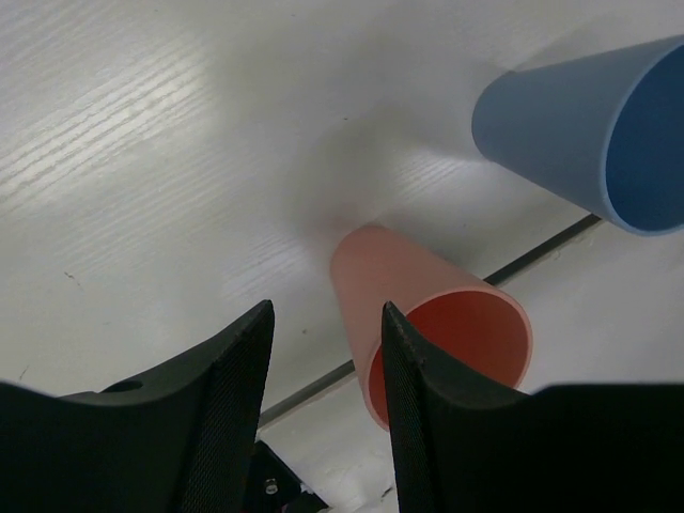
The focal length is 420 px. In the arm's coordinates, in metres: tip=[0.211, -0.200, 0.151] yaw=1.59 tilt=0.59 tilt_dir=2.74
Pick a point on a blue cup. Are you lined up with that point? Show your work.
Blue cup: pixel (590, 127)
Spot straight below the gripper: (277, 215)
Gap right in the image ≈ 0.121 m
Gap up in the image ≈ 0.060 m
Image right, in the arm's axes = (cos(yaw), sin(yaw)) = (cos(1.59), sin(1.59)) = (-0.019, 1.000)
Image up, in the arm's axes = (-sin(yaw), cos(yaw)) = (-1.000, -0.019)
Move = gap right × image right + gap up × image up = 0.121 × (-0.019, 1.000) + 0.060 × (-1.000, -0.019) = (-0.062, 0.120) m
Target = tip + move = (0.211, -0.200) + (-0.062, 0.120) = (0.149, -0.080) m
Length of the move = √((-0.062)² + 0.120²) = 0.135 m
Lined up (within 0.02 m)? 0.135 ≥ 0.02, so no
